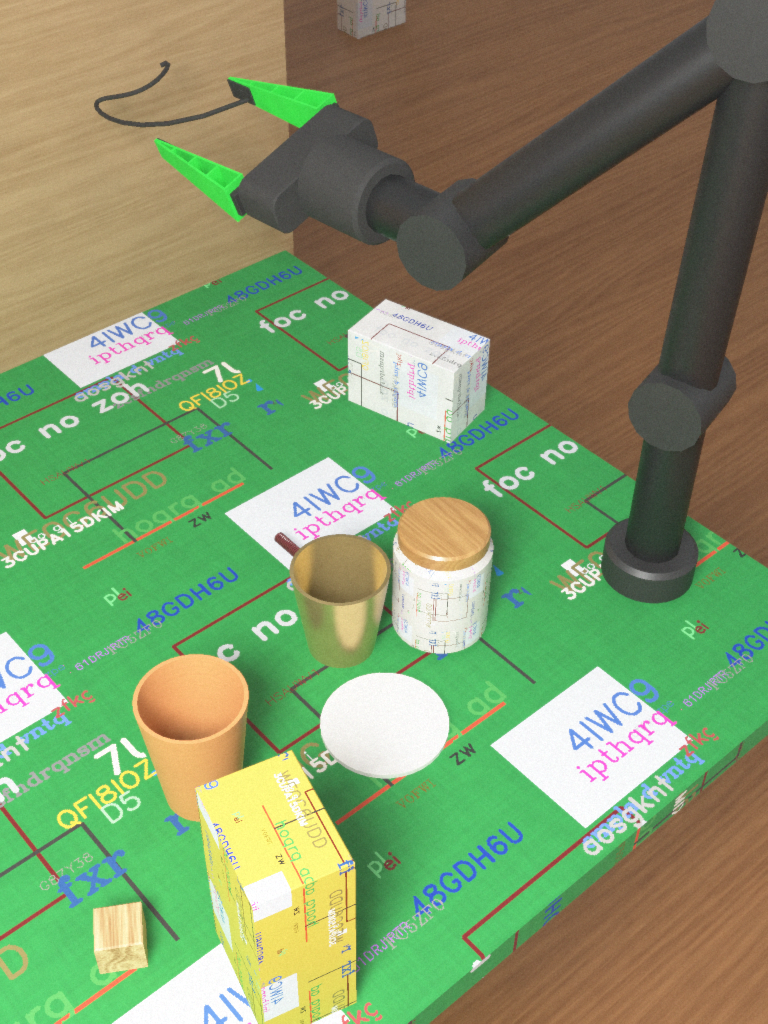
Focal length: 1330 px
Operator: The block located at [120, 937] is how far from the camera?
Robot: 84.8 cm
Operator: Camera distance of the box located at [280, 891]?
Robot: 72.6 cm
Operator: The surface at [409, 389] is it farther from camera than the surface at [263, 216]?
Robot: yes
